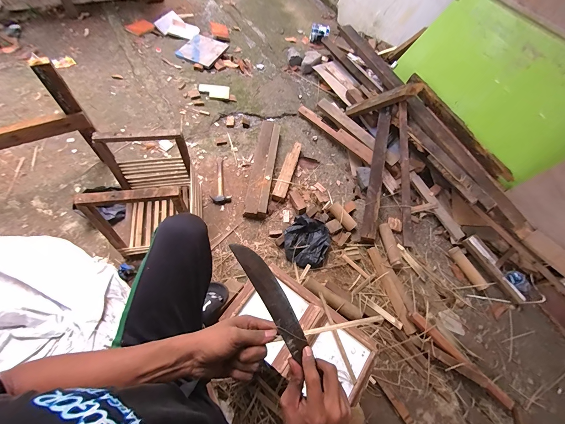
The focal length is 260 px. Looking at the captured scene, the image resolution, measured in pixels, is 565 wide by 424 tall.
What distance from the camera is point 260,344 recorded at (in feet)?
1.210

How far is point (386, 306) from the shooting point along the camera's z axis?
101.5cm

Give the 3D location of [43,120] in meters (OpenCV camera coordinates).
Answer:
(-0.878, -0.337, 0.957)

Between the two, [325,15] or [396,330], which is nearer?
[396,330]

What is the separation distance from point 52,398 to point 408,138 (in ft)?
4.501

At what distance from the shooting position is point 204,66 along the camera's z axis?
5.374 ft

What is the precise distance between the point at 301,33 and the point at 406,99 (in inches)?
45.48

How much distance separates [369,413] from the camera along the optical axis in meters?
0.853

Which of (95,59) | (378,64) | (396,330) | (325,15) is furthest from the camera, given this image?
(325,15)

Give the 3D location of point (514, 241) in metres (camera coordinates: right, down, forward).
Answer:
(0.961, 0.122, 1.078)

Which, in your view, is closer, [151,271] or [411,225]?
[151,271]

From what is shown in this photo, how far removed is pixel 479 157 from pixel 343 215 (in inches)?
29.72

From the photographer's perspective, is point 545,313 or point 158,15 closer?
point 545,313

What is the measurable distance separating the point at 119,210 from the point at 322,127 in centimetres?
104.3

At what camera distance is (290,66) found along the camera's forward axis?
5.706ft

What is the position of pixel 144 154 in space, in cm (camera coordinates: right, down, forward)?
(-67.8, -28.1, 127.5)

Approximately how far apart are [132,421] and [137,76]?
5.839ft

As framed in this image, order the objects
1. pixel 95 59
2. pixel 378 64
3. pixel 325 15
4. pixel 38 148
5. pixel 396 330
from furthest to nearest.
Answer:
pixel 325 15 → pixel 95 59 → pixel 378 64 → pixel 38 148 → pixel 396 330

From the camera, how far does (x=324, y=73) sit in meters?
1.667

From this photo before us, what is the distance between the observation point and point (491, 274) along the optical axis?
1.089 meters

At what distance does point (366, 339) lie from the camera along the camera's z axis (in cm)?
68.3

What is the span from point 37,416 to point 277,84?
69.44 inches

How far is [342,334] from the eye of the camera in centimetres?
67.6
